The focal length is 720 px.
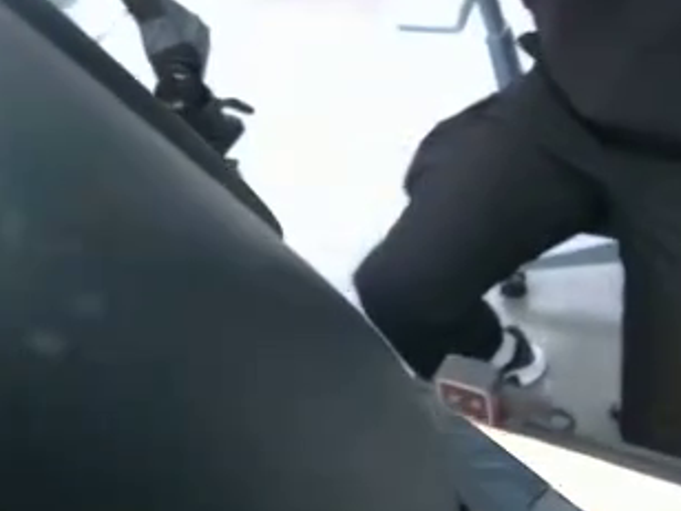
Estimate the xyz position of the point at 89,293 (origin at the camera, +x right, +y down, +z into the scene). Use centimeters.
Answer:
(-1.7, 0.3, 4.9)

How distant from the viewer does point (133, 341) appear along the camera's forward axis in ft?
0.16

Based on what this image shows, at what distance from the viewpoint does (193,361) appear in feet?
0.17

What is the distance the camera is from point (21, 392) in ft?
0.15

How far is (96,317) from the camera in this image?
49mm

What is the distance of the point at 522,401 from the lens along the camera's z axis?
1.791 ft

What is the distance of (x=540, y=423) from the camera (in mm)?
541

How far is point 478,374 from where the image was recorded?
21.49 inches

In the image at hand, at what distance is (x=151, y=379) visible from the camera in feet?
0.16

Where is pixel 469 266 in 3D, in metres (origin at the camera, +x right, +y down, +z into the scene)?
(0.143, 0.013, 0.797)

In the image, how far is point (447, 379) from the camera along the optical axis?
55.0 cm

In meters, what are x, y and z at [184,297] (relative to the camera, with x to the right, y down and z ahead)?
(-0.012, 0.003, 0.054)
